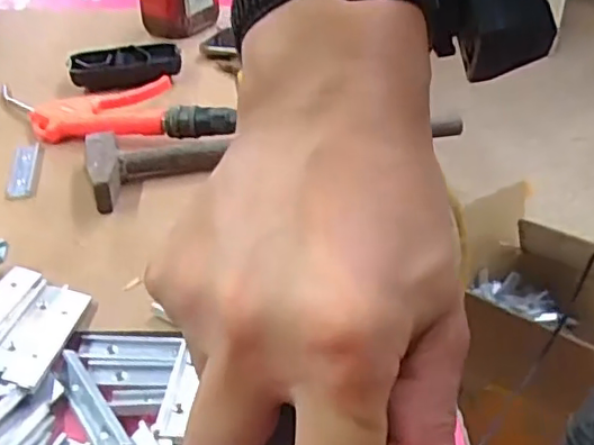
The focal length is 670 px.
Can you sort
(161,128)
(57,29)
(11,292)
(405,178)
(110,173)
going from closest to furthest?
1. (405,178)
2. (11,292)
3. (110,173)
4. (161,128)
5. (57,29)

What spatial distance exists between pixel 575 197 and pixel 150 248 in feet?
4.63

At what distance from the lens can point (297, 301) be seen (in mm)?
165

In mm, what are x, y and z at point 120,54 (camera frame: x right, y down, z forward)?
(-176, -168, 668)

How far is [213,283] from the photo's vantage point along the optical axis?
17.8 cm

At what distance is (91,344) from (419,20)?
0.889 feet

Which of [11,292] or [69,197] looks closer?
[11,292]

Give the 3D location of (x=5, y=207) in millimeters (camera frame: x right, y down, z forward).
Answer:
(-217, -11, 491)

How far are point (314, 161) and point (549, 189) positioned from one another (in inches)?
61.30

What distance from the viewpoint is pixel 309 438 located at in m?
0.17

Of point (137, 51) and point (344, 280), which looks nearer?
point (344, 280)

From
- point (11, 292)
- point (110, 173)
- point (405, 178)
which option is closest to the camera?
point (405, 178)

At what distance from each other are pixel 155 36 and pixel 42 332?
45.9 cm

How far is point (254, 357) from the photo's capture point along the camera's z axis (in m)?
0.17

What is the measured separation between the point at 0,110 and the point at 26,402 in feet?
1.19

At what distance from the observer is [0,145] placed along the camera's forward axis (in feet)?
1.84

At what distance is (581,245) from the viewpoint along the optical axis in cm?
111.5

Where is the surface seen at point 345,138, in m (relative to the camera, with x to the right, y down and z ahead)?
(0.015, -0.025, 0.202)

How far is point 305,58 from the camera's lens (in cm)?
21.3

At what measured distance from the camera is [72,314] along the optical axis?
1.304 feet

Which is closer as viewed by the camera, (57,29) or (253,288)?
(253,288)

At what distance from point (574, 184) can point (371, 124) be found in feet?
5.19

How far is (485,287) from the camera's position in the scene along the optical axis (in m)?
1.18
